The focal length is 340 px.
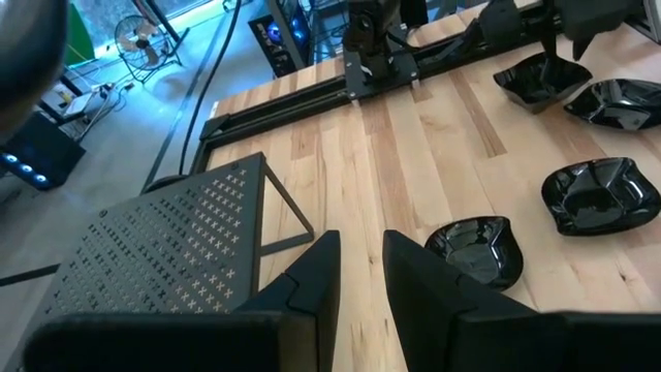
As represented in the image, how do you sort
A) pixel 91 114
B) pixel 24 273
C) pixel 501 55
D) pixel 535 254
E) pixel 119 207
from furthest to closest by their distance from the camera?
1. pixel 91 114
2. pixel 24 273
3. pixel 501 55
4. pixel 119 207
5. pixel 535 254

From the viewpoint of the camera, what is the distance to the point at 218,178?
33.9 cm

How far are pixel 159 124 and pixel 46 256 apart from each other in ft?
4.328

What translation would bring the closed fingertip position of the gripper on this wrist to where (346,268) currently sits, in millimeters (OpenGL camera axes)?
(6, -74, -288)

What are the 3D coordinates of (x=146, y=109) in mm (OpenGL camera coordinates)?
(-1857, 800, -3309)

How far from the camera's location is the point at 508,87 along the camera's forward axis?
1.507 ft

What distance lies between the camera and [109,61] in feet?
13.525

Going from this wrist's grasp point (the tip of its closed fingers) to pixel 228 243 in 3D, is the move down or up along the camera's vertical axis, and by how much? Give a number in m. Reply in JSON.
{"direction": "down", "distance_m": 0.025}

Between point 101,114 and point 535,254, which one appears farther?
point 101,114

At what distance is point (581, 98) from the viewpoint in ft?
1.320

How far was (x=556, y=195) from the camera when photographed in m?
0.336

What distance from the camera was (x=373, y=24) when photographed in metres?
0.476

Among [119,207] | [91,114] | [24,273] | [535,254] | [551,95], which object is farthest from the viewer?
[91,114]

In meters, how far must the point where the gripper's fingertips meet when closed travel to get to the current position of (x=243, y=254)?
0.173

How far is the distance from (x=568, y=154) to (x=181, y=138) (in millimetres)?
2712

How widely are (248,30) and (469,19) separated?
11.612ft

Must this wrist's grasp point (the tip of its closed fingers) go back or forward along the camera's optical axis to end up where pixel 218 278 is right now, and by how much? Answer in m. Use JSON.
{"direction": "forward", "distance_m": 0.144}

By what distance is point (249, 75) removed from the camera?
114.79 inches

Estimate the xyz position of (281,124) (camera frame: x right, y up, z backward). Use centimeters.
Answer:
(-9.8, 12.5, -64.4)

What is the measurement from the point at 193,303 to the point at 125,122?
3676 mm

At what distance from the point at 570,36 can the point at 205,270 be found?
1.379ft

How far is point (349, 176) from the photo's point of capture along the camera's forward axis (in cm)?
49.2

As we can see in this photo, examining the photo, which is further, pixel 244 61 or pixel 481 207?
pixel 244 61

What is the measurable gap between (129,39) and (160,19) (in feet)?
1.805

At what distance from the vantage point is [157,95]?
3418 millimetres

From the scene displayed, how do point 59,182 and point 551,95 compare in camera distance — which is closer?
point 551,95

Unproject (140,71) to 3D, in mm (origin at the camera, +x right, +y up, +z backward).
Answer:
(-2195, 1347, -3800)
